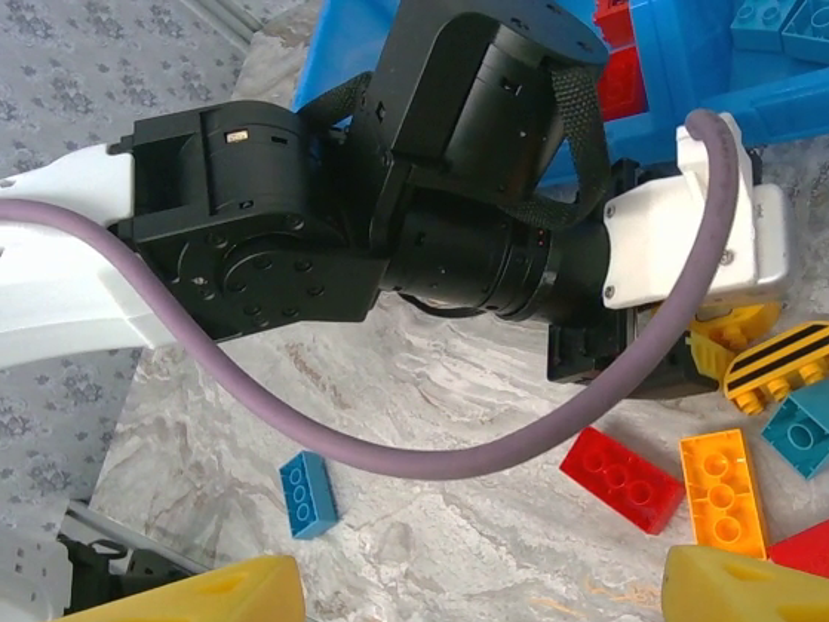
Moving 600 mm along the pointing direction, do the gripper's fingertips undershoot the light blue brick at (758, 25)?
no
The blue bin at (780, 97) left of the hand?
no
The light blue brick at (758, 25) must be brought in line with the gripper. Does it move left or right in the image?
left
